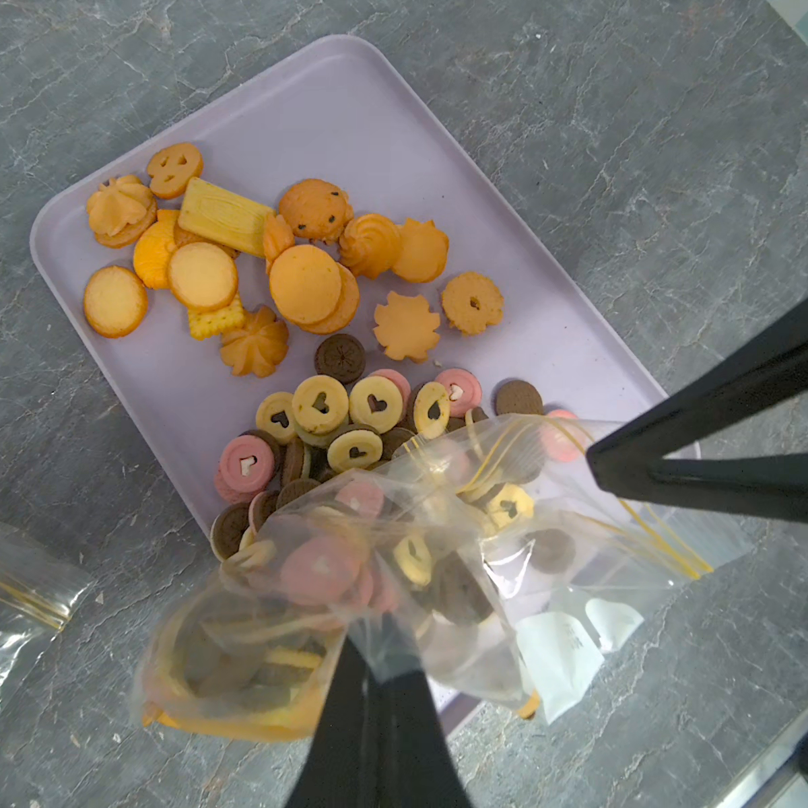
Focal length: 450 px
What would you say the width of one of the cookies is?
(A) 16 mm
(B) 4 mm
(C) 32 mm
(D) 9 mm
(C)
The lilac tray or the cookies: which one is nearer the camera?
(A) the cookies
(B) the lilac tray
(A)
